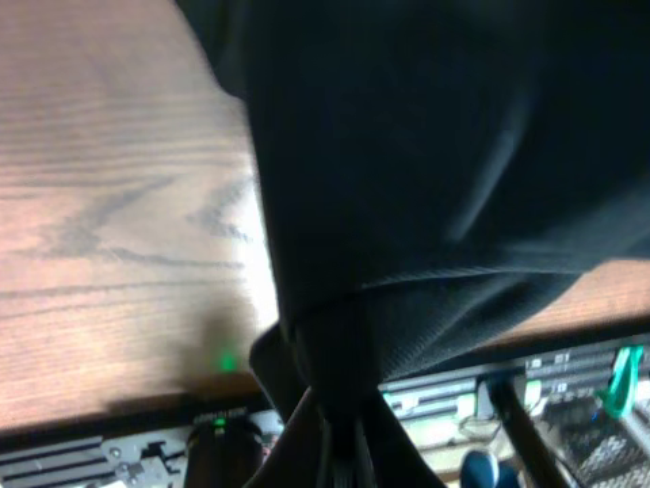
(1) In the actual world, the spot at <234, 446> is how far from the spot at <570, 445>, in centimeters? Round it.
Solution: 32 cm
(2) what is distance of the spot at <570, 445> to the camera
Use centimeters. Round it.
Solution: 41 cm
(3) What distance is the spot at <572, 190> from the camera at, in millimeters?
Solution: 257 mm
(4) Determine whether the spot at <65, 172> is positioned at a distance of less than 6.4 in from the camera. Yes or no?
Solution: no
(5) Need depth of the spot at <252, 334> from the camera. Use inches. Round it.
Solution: 14 in
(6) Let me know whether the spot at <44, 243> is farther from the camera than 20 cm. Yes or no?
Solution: yes
